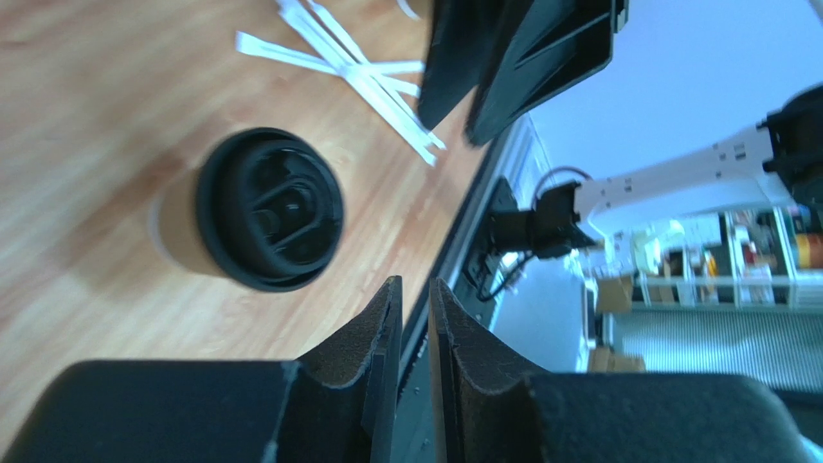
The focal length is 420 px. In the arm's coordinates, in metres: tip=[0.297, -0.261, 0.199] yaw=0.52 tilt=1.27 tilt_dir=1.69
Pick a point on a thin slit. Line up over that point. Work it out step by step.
Thin slit: at (288, 238)
Going straight down, the gripper lands at: (179, 299)
Gap right in the picture ≈ 0.005 m
Gap up in the picture ≈ 0.029 m
Picture right, in the arm's axes = (cos(yaw), sin(yaw)) = (cos(0.52), sin(0.52)) = (0.868, 0.497)
Picture up, in the arm's axes = (-sin(yaw), cos(yaw)) = (-0.497, 0.868)
Move = gap right × picture right + gap up × picture up = 0.005 × (0.868, 0.497) + 0.029 × (-0.497, 0.868) = (-0.010, 0.028) m
Target = tip + move = (0.297, -0.261) + (-0.010, 0.028) = (0.287, -0.233) m
Distance to move = √((-0.010)² + 0.028²) = 0.030 m
Lined up already (within 0.02 m)? 0.030 ≥ 0.02, so no
